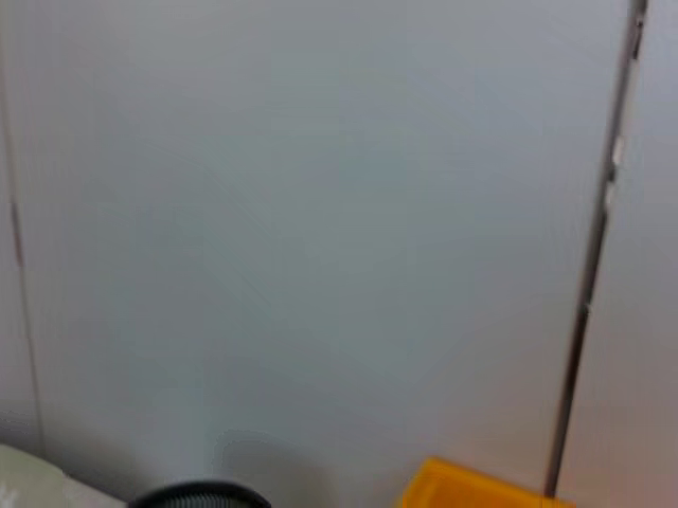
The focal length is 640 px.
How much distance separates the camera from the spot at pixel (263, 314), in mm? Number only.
413

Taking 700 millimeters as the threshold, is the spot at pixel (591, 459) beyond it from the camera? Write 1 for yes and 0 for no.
0

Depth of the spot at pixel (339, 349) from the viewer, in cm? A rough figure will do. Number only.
40

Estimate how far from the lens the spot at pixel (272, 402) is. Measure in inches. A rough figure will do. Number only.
17

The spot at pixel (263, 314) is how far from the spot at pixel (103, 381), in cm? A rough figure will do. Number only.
17

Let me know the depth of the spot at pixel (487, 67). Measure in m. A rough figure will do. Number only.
0.31

